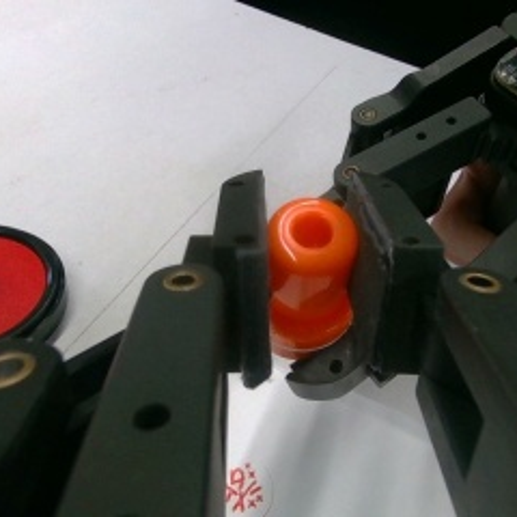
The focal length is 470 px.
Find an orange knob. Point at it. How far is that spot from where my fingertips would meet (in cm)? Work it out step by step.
Where the fingertips would meet: pixel (294, 238), depth ~ 10.8 cm
Orange knob: pixel (313, 238), depth ~ 9.9 cm
Forward = object depth - fingertip depth = 9.9 - 10.8 = -0.9 cm
Right of the fingertips ~ 0.4 cm
Down from the fingertips ~ 0.0 cm
Distance = sqrt(forward**2 + right**2 + down**2) = sqrt((-0.9)**2 + 0.4**2 + 0.0**2) = 1.0 cm
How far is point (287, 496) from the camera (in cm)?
16.2
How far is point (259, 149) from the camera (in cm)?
30.1
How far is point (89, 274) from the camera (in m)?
0.210
